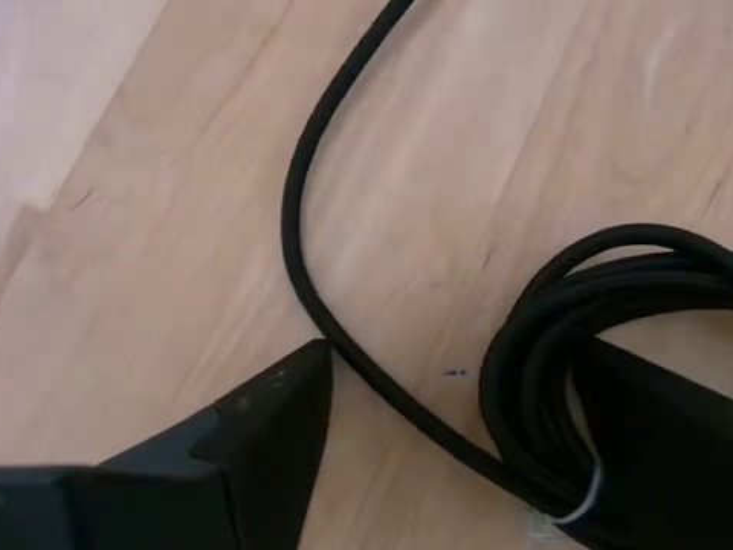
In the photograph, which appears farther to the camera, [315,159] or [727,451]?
[315,159]

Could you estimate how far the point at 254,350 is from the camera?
0.114 meters

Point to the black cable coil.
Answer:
[680, 330]

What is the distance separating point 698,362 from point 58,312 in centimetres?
14.3

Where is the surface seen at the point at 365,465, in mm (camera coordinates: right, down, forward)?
(0, 42, 109)

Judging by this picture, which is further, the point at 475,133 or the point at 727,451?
the point at 475,133

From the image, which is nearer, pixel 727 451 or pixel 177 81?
pixel 727 451

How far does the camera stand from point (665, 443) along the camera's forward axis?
2.76 inches

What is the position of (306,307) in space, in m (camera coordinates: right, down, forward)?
(-0.013, 0.007, 0.110)

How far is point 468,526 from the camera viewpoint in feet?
0.349

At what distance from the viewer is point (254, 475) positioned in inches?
2.65

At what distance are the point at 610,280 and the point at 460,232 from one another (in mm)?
35

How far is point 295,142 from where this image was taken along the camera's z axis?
0.390 ft

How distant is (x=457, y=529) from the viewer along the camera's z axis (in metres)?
0.107

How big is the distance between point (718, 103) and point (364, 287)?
0.099 m

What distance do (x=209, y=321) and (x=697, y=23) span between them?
14.0cm

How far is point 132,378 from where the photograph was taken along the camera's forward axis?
4.49 inches

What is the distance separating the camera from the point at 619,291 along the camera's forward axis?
95mm
